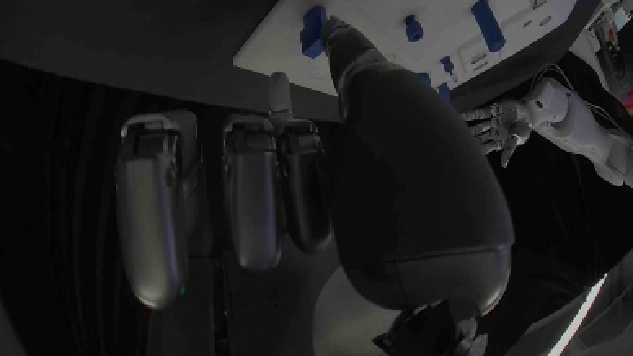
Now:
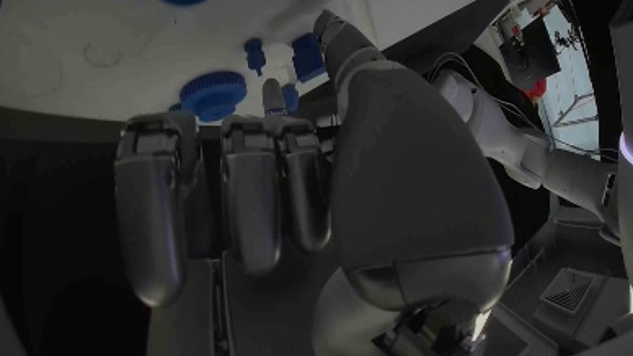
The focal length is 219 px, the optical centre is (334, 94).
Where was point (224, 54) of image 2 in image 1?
[431, 62]
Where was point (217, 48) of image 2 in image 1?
[431, 59]
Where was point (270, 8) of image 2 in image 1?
[462, 41]
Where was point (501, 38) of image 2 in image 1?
[598, 43]
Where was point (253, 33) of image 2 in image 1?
[449, 52]
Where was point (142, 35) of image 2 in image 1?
[411, 51]
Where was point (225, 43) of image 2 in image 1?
[436, 57]
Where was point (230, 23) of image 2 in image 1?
[444, 47]
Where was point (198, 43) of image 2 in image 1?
[426, 56]
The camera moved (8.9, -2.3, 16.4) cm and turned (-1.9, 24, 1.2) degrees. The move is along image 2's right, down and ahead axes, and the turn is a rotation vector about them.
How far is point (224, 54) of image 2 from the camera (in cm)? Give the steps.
Same point in image 1: (431, 62)
Lens distortion: too large to triangulate
Estimated depth ≈ 15.1 cm
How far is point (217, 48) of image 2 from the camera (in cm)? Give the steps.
Same point in image 1: (431, 59)
Lens distortion: too large to triangulate
Estimated depth ≈ 14.1 cm
